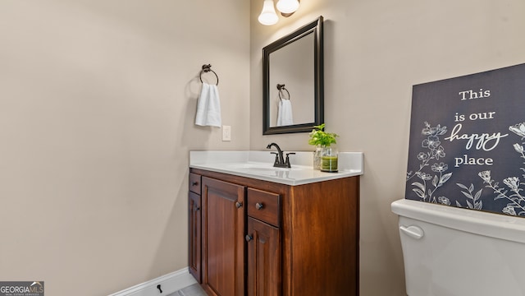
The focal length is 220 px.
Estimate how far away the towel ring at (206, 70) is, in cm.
174.4
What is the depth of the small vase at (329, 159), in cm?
123.3
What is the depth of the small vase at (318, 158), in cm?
131.7
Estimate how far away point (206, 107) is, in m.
1.69
